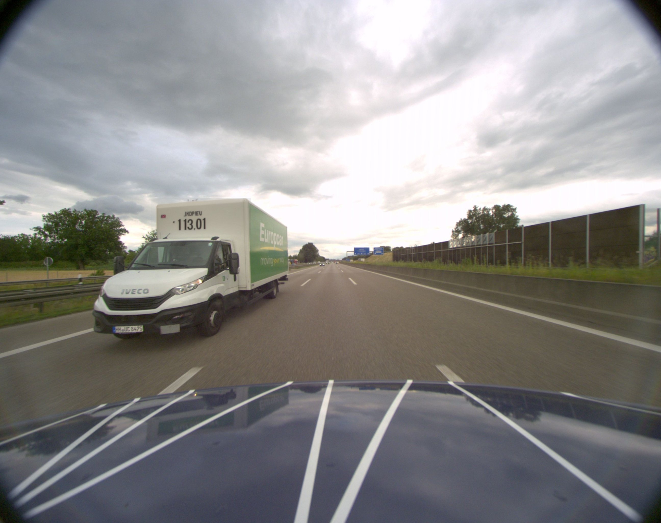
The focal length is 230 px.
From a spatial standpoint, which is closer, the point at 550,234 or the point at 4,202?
the point at 550,234

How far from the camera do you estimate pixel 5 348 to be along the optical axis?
5.10 metres

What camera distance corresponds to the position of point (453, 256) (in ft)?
202

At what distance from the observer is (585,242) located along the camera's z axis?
28670 mm

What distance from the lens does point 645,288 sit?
4803 millimetres

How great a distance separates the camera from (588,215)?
92.5ft

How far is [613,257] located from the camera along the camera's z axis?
1014 inches

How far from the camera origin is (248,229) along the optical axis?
6.46m

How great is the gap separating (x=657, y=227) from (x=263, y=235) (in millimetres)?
41436

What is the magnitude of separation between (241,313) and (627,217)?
3867 cm

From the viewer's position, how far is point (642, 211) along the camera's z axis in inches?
922

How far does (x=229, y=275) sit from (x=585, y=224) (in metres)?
41.1

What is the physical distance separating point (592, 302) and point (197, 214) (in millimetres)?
9894

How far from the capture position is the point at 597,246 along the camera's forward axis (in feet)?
89.7

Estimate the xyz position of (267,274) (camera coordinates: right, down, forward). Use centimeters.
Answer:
(-229, 37, 822)

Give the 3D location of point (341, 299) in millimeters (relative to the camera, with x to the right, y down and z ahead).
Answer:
(392, 1519, 9876)

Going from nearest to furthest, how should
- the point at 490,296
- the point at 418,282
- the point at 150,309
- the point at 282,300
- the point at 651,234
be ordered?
the point at 150,309
the point at 490,296
the point at 282,300
the point at 418,282
the point at 651,234

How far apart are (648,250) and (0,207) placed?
13781 cm

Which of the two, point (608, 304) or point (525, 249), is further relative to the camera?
point (525, 249)

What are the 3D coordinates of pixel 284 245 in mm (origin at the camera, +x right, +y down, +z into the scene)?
(-2326, -898, 11328)

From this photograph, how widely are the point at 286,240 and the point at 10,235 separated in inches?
5044

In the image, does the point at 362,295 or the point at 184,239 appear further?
the point at 362,295

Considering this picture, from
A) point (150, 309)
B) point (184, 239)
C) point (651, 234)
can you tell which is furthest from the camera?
point (651, 234)
